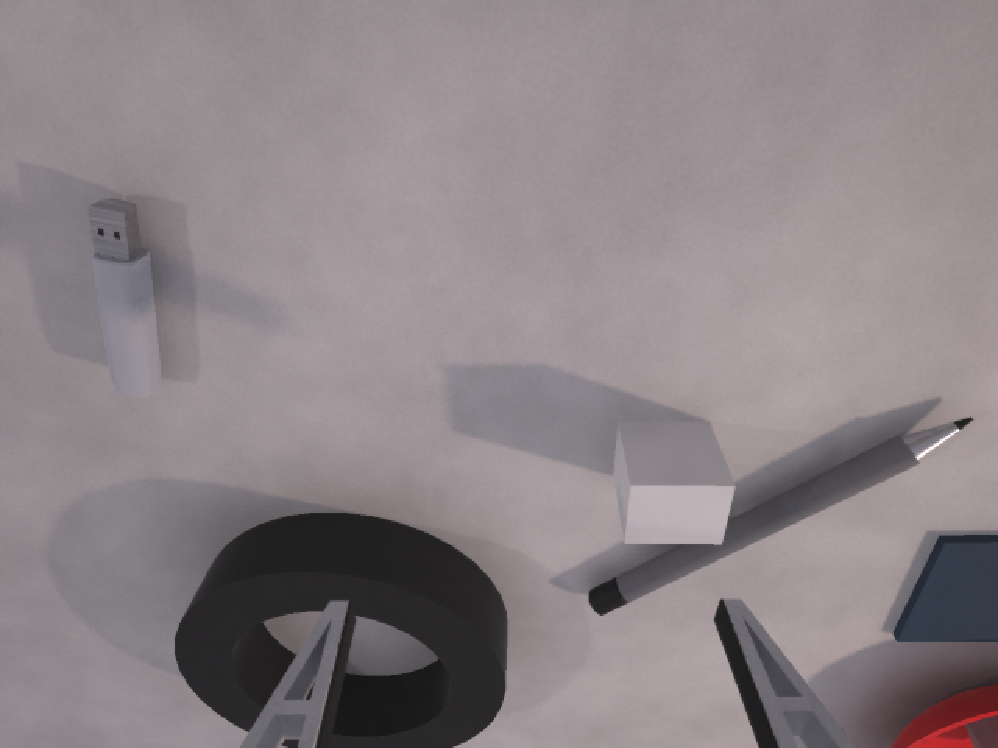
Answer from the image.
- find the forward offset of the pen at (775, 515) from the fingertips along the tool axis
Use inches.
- 1.8in
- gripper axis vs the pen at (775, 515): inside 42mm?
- no
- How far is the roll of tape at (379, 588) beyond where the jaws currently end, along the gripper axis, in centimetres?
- 3.6cm
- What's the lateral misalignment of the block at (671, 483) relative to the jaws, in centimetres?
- right 3.5cm
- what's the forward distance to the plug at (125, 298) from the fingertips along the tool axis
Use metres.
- 0.052m
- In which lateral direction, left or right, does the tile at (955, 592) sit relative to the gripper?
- right
